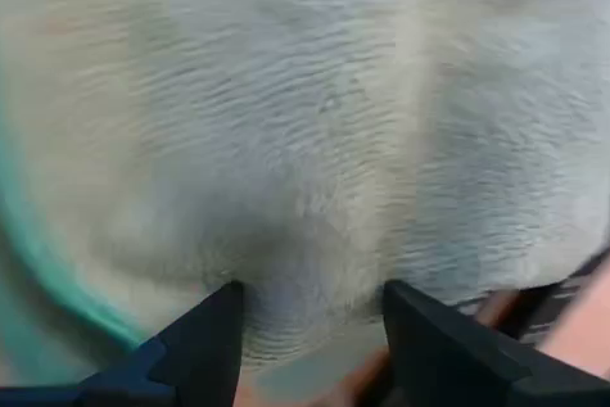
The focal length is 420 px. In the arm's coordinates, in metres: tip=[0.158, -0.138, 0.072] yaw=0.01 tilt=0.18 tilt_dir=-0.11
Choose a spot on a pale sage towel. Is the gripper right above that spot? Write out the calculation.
Pale sage towel: at (305, 298)
Going straight down, the gripper lands at: (310, 283)
Offset right in the picture ≈ -0.002 m
Offset up in the picture ≈ -0.004 m
Picture right, in the arm's axes = (cos(yaw), sin(yaw)) = (cos(0.01), sin(0.01)) = (1.000, 0.010)
Picture up, in the arm's axes = (-sin(yaw), cos(yaw)) = (-0.010, 1.000)
Move = offset right · picture right + offset up · picture up = -0.002 · (1.000, 0.010) + (-0.004) · (-0.010, 1.000) = (-0.002, -0.004) m
Goal = tip + move = (0.158, -0.138) + (-0.002, -0.004) = (0.156, -0.142) m
Length of the move = √((-0.002)² + (-0.004)²) = 0.004 m
Lined up (within 0.02 m)? 0.004 < 0.02, so yes
